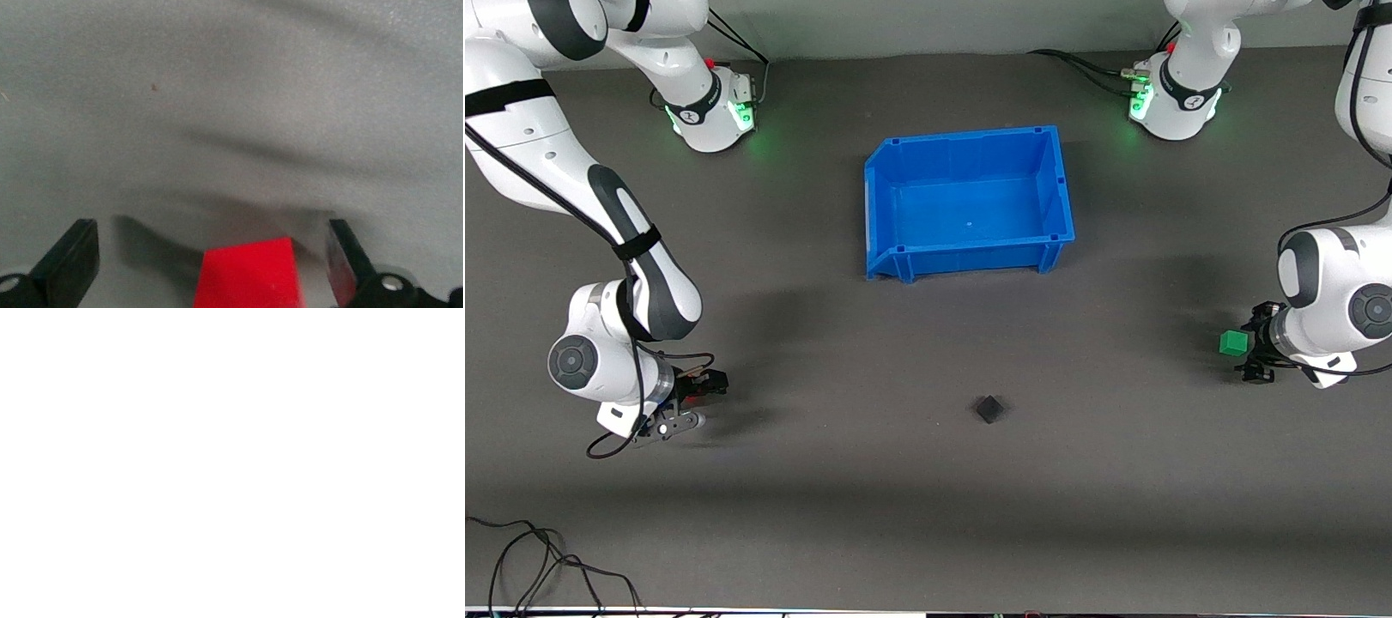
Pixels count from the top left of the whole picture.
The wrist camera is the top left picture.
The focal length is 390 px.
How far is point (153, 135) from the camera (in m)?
0.148
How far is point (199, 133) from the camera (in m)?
0.146
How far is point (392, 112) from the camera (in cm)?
14.1
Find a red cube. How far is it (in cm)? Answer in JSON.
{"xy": [249, 287], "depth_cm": 13.2}
